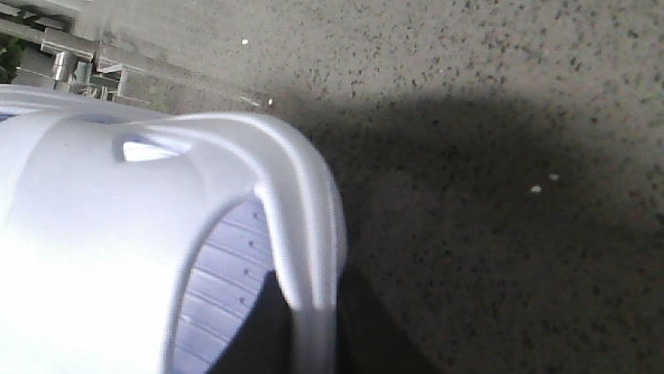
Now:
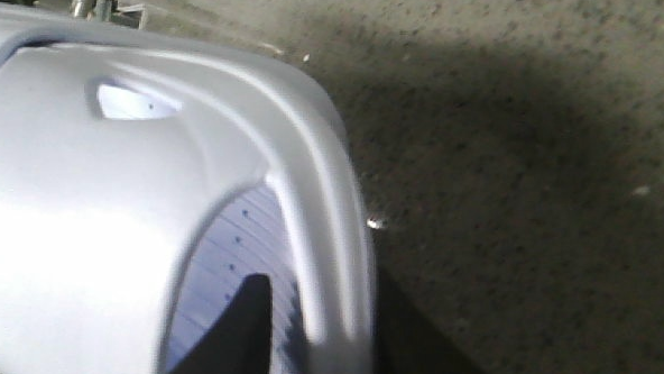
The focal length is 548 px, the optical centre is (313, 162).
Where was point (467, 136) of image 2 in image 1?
[403, 158]
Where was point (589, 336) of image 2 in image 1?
[504, 321]
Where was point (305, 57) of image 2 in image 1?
[269, 101]
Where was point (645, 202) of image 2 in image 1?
[539, 198]
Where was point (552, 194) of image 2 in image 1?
[471, 201]
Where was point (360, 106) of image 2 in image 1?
[315, 140]
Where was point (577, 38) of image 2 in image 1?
[484, 66]
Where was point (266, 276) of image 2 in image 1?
moved
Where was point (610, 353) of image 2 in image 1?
[521, 333]
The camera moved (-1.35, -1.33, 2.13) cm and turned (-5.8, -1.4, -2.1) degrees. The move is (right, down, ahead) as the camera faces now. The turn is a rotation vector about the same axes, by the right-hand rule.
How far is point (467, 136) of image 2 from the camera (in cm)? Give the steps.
In image 1: (403, 158)
Lens distortion: small
Corrected for the turn = (403, 158) rotated by (5.8, 1.4, 2.1) degrees = (418, 106)
Parallax in x = 418 - 467 = -49 px
Pixels from centre = 418 - 313 = 105 px
Depth = (focal length * move right - pixels from centre * move ahead) / parallax = (548 * (-1.35) - 105 * 2.13) / (-49) = (-739.8 - 223.65) / (-49) = -963.45 / (-49) = 19.7 cm
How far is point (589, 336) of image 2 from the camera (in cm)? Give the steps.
In image 1: (504, 321)
Lens distortion: small
Corrected for the turn = (504, 321) rotated by (5.8, 1.4, 2.1) degrees = (509, 270)
Parallax in x = 509 - 589 = -80 px
Pixels from centre = 509 - 313 = 196 px
Depth = (focal length * move right - pixels from centre * move ahead) / parallax = (548 * (-1.35) - 196 * 2.13) / (-80) = (-739.8 - 417.48) / (-80) = -1157.28 / (-80) = 14.5 cm
